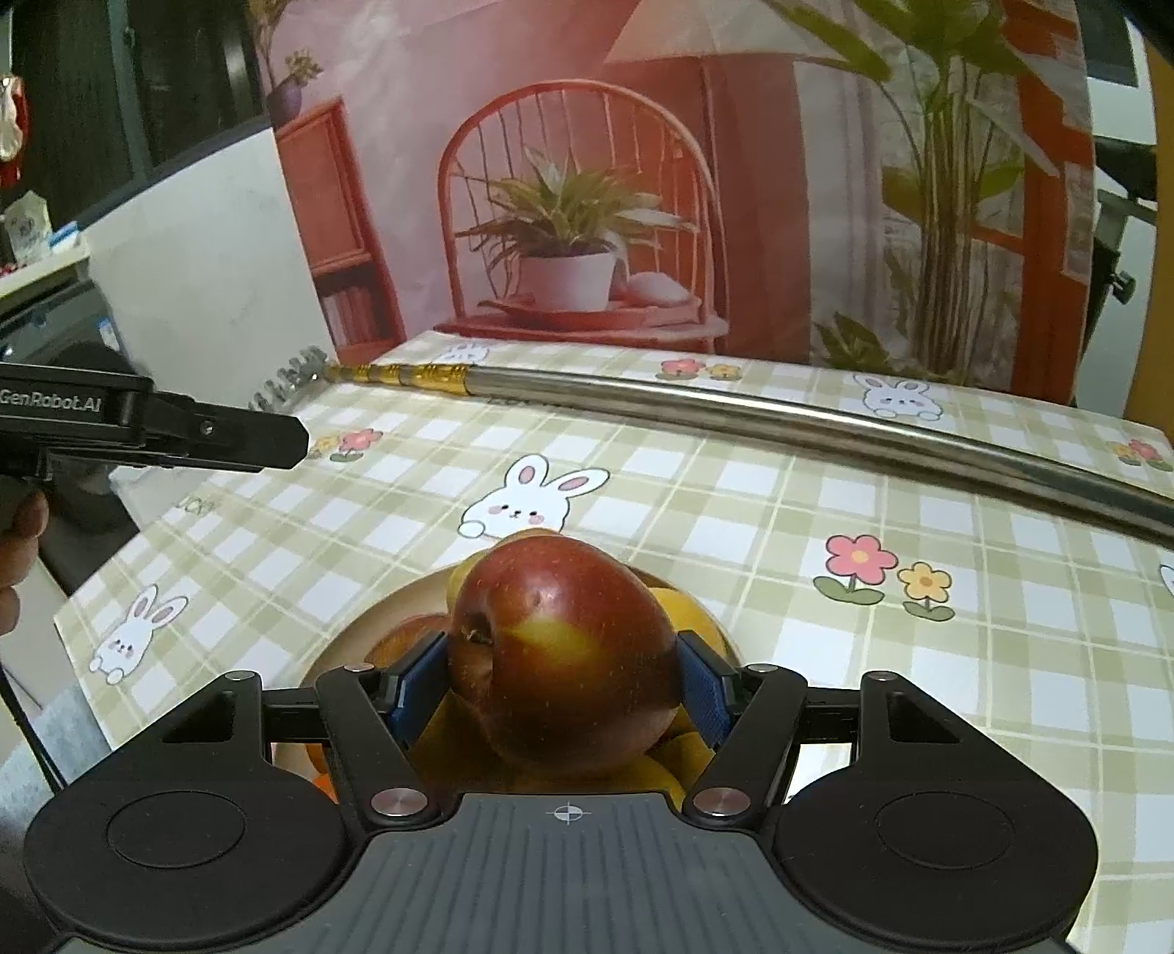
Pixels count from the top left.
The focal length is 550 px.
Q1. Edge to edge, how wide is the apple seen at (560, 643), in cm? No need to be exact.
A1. 5

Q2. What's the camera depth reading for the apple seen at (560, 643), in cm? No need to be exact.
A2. 11

